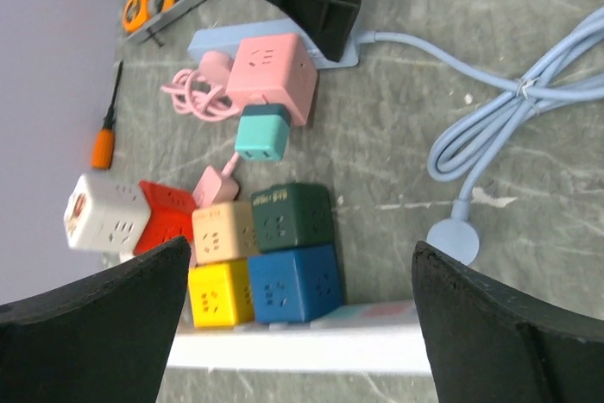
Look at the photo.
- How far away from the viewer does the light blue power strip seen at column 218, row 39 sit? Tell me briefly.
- The camera is 37.2 cm from the light blue power strip seen at column 218, row 39.
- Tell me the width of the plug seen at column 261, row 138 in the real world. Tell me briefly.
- It measures about 4.6 cm.
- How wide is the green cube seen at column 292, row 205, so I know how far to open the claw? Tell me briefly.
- Something like 7.1 cm.
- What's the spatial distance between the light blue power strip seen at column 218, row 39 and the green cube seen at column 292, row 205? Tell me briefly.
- My estimate is 19.2 cm.
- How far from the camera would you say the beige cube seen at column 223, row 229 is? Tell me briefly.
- About 36.3 cm from the camera.
